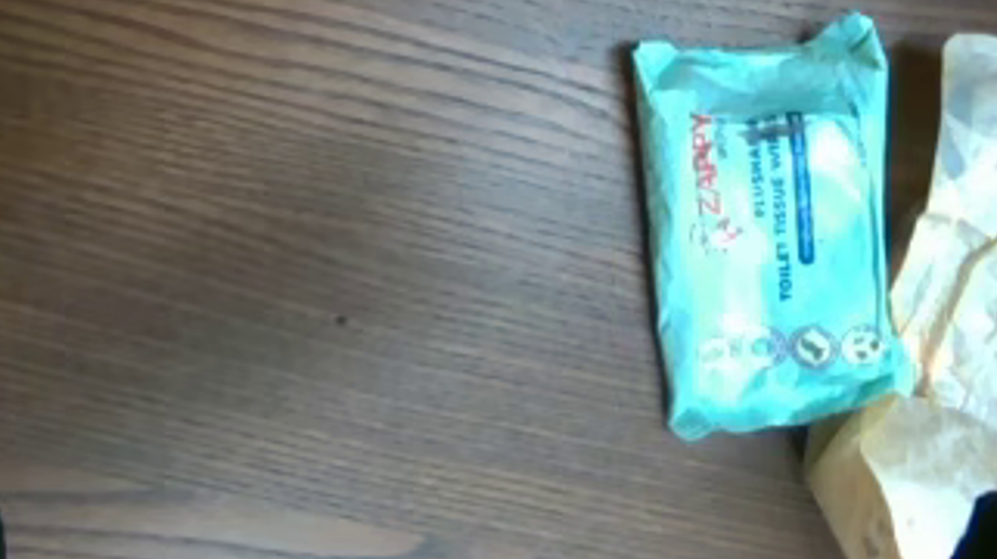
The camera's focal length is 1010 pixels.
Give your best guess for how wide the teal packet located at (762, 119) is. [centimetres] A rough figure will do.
7 cm
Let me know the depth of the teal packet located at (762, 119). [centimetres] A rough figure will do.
31 cm
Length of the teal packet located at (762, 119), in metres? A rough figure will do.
0.12 m
